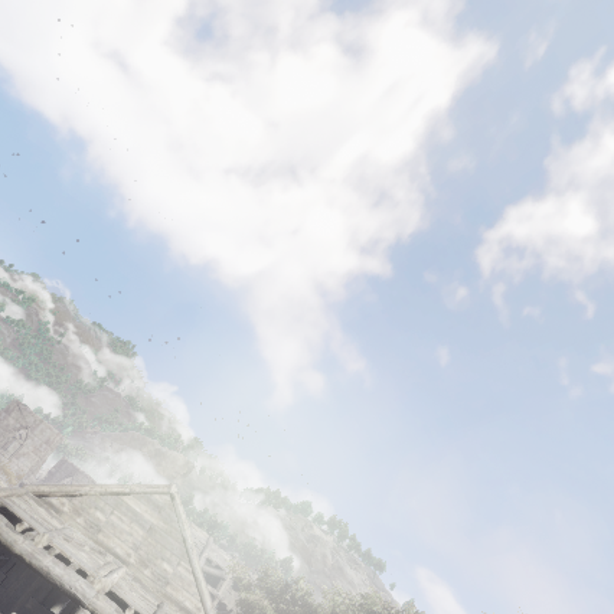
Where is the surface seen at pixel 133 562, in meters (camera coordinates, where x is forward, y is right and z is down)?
(14.88, -6.08, 8.94)

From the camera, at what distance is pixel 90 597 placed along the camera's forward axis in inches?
471

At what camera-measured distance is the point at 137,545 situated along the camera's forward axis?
1519cm

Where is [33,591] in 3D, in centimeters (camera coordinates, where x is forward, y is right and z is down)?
(1330, -875, 914)

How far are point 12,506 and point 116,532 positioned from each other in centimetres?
369

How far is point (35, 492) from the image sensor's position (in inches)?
594

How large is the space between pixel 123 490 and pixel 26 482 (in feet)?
104

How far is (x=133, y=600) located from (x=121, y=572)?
119 cm

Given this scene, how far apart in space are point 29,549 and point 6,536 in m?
0.78

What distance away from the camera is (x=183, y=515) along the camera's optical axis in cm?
1611

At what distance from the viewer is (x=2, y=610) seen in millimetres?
12729

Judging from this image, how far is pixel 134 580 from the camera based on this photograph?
570 inches

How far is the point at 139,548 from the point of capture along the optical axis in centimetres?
1516

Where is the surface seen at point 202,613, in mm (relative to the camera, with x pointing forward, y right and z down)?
(14635, -3592, 10415)

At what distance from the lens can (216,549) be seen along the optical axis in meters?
34.6

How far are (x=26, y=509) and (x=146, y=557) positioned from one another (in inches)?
170

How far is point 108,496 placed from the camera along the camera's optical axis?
15.8m
